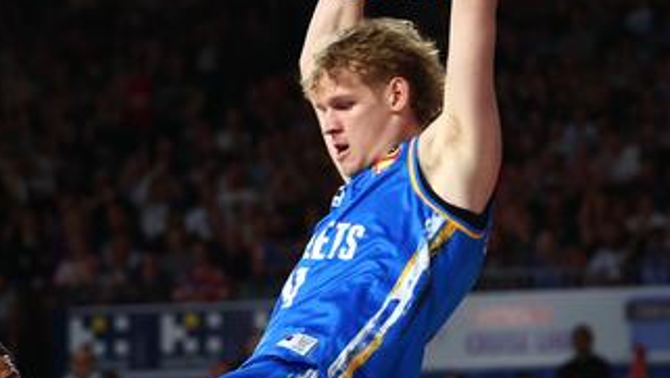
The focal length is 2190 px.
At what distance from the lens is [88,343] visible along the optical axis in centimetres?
1595

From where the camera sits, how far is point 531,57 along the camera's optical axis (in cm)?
1894

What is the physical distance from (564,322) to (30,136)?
6645mm

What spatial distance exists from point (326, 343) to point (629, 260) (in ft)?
33.3

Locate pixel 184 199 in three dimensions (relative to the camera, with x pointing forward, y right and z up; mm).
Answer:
(18226, -1254, -87)

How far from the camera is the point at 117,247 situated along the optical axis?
17.2 meters

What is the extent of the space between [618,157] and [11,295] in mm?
4741

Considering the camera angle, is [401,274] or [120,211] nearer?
[401,274]

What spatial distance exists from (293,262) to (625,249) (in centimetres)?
257

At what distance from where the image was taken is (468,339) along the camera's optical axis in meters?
15.3

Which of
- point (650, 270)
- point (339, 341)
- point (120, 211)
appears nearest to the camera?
point (339, 341)

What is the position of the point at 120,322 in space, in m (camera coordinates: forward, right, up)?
(16.00, -1.57, -0.98)

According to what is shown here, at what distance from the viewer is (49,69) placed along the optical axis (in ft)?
70.0

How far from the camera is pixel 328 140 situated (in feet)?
18.7

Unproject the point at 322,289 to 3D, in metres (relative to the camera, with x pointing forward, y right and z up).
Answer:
(5.48, -0.03, -0.25)

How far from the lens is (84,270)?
17.1 metres

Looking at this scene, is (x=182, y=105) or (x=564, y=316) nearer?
(x=564, y=316)

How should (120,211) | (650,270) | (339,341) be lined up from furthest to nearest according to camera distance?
1. (120,211)
2. (650,270)
3. (339,341)

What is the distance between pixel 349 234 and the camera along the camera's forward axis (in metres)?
5.56

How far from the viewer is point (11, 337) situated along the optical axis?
16172 mm

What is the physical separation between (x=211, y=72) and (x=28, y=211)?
3086 mm

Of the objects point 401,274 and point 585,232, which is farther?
point 585,232

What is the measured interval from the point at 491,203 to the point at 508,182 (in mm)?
11318
